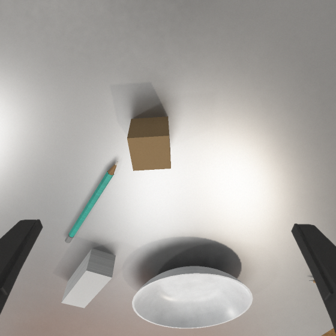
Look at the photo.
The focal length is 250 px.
What depth does the camera see the block near x=149, y=143 at? Report lengths in cm.
About 19.9 cm
What's the depth of the bowl near x=192, y=298 in this frame? Report lengths in cm.
About 42.3 cm
What depth does the camera see pixel x=68, y=80 at? Report lengths in cm.
About 20.0 cm
How far are the pencil near x=91, y=203 and pixel x=101, y=58 from each other? Report lengths in cm.
About 15.1 cm
What's the distance from my viewpoint to the pencil near x=91, y=203? Report lengths in cm.
About 27.5 cm
Is pixel x=150, y=203 further back in the scene than pixel x=101, y=58? True or false?
True
From the camera's viewpoint, is pixel x=80, y=306 closer in than pixel x=21, y=110? True or false?
False
Figure out whether pixel x=140, y=123 or pixel x=126, y=203 is nearer the camera.
Pixel x=140, y=123
